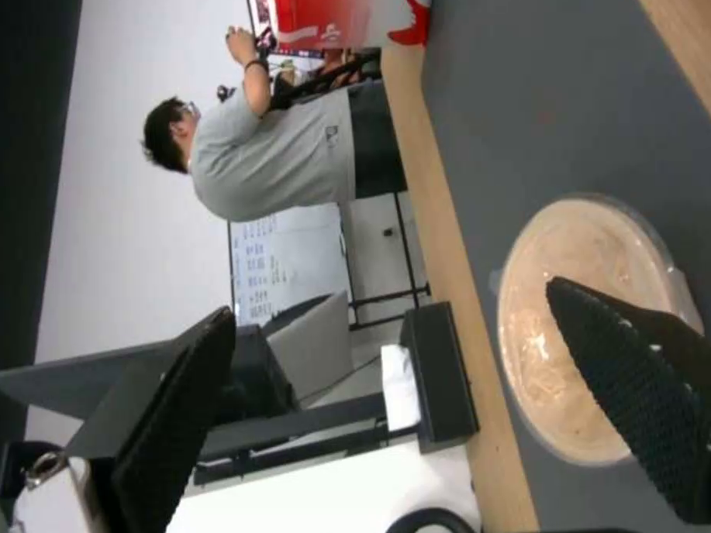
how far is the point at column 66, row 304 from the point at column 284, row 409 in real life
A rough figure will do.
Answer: Roughly 297 cm
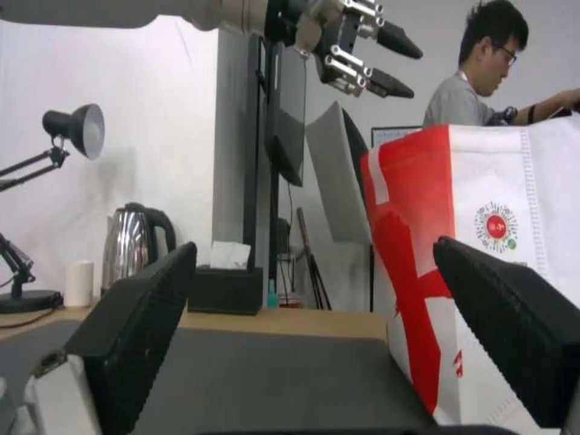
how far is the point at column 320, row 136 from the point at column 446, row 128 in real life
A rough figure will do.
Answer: Roughly 166 cm
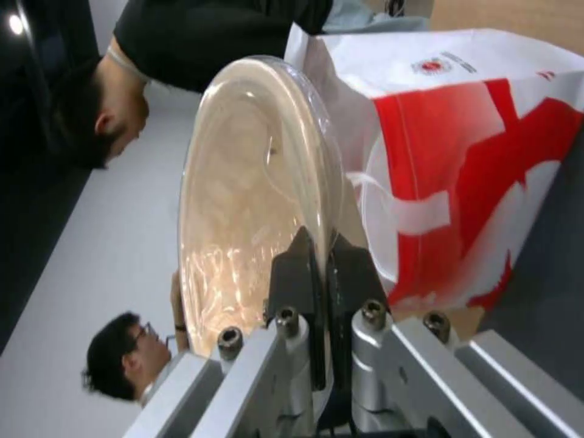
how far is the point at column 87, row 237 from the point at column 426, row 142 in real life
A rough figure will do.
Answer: Roughly 416 cm
